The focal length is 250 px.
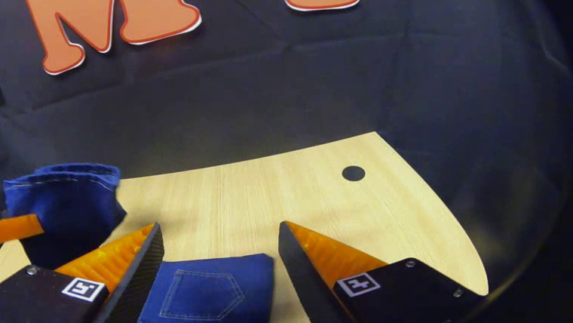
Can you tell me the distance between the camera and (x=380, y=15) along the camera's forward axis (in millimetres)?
397

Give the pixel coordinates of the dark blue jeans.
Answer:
(208, 300)

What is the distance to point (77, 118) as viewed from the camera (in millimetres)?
381

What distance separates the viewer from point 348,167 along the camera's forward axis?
0.562 m

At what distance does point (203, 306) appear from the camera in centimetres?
28.6

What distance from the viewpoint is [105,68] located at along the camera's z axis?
322 mm

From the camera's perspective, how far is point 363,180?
52.0cm

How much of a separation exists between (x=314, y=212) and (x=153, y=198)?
375 mm

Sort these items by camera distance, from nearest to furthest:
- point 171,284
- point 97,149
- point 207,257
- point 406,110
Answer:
point 171,284, point 207,257, point 97,149, point 406,110

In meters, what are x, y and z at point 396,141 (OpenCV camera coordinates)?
(0.338, -0.053, 0.682)

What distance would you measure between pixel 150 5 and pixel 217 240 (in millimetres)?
486

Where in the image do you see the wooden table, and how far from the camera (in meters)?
(333, 209), 0.461 meters

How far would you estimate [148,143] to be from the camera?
1.617ft

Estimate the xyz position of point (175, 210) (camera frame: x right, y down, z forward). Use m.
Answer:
(-0.234, 0.130, 0.480)

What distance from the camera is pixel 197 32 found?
334mm

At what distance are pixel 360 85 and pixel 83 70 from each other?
600mm

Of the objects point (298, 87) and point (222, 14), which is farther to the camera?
point (298, 87)

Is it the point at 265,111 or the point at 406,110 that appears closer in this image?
the point at 265,111

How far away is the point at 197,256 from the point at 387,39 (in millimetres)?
620
